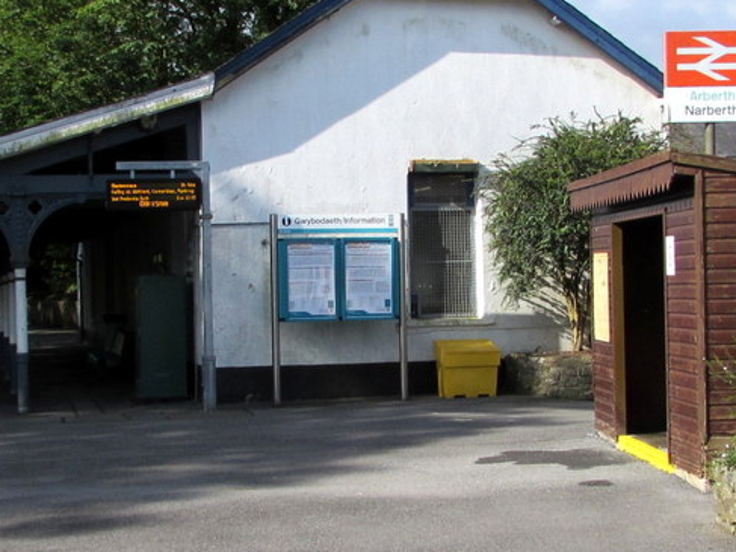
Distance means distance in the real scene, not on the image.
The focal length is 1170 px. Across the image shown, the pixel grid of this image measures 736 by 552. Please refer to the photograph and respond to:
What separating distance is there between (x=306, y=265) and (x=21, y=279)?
3.46 m

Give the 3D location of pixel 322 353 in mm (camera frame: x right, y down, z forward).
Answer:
(-577, 981, 14803)

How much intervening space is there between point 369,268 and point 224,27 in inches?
582

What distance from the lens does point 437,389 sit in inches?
600

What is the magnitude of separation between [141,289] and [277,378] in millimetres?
2286

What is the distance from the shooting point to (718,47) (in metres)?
11.1

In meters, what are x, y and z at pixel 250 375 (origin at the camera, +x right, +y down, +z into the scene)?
(-1.48, 1.25, 14.53)

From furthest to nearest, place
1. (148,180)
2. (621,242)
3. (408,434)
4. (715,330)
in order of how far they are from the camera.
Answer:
(148,180), (408,434), (621,242), (715,330)

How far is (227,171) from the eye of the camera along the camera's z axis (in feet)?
47.7

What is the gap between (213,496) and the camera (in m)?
8.67

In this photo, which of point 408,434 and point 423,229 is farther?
point 423,229

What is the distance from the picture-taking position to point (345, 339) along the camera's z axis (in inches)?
587

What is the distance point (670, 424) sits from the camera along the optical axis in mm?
8847

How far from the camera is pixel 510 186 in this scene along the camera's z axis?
49.5 ft

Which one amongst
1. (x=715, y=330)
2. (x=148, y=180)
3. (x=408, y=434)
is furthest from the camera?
(x=148, y=180)

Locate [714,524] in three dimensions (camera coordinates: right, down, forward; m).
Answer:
(2.18, 1.56, 7.36)

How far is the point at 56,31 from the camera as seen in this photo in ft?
91.9

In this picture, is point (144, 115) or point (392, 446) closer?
point (392, 446)

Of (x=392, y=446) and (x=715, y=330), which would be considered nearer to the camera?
(x=715, y=330)

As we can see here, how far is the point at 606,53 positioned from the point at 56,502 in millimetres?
10353

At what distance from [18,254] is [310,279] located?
3.54 meters

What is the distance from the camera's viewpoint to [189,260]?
51.2 feet

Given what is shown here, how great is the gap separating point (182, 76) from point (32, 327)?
64.1 ft
